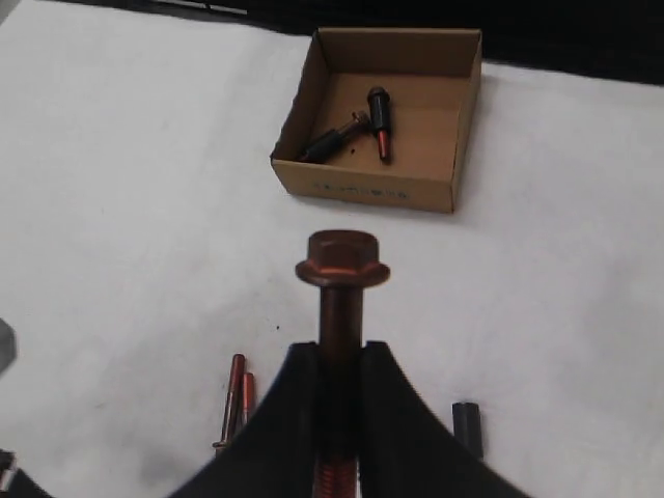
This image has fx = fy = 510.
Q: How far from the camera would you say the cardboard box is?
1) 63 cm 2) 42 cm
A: 2
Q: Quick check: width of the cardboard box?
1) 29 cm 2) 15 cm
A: 2
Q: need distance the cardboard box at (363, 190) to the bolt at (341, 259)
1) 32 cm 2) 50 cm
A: 1
